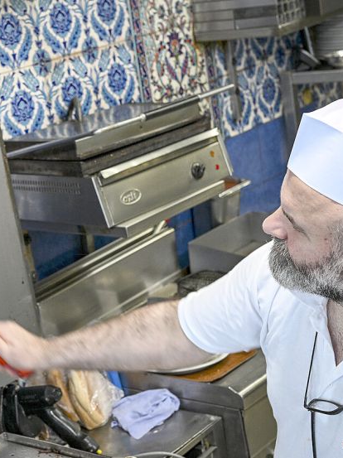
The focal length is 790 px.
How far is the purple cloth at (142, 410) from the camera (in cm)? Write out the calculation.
Opposite edges: (118, 426), (171, 392)
Real span parallel to the image plane ≈ 20.5 cm
Span in the image = √((171 − 118)² + (426 − 392)²) = 63 px
Depth = focal length × real span / span in the image = 790 × 20.5 / 63 = 257.1 cm
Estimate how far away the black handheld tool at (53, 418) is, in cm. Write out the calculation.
Opposite edges: (2, 422), (99, 447)
Real span parallel to the image plane ≈ 29.1 cm
Span in the image = √((99 − 2)² + (447 − 422)²) = 100 px
Depth = focal length × real span / span in the image = 790 × 29.1 / 100 = 229.9 cm
